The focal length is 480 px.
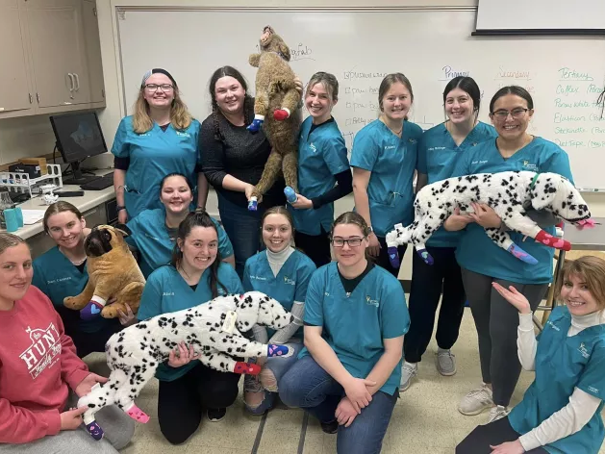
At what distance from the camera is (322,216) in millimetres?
2552

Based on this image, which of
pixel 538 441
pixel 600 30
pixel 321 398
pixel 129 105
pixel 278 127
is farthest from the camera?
pixel 129 105

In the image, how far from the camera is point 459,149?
86.2 inches

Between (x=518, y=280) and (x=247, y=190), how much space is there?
1341 millimetres

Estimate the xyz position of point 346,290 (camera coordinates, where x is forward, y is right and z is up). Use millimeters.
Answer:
(1976, 184, -265)

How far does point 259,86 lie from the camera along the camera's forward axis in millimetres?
2381

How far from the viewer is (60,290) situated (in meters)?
2.28

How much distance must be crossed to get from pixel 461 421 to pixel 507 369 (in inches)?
15.1

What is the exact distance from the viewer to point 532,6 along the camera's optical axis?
309 centimetres

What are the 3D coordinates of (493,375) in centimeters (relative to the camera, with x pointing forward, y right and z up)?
(216, 87, -68)

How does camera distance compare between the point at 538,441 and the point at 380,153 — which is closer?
the point at 538,441

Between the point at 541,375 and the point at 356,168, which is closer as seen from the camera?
the point at 541,375

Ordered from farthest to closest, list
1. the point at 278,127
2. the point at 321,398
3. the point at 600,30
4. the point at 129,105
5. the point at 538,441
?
the point at 129,105
the point at 600,30
the point at 278,127
the point at 321,398
the point at 538,441

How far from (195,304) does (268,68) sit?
1.20 m

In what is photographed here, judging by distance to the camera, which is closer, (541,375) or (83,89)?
(541,375)

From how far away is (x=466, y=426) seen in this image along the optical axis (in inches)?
88.5

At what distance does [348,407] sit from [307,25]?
2.53 meters

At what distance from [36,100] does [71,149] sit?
1.22 feet

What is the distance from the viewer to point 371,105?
3.38 metres

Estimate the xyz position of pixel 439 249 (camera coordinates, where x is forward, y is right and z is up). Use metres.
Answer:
(2.35, 0.67, -0.11)

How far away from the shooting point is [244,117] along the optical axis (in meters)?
2.55

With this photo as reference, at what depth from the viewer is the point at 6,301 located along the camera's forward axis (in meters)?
1.65

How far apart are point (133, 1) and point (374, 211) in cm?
236
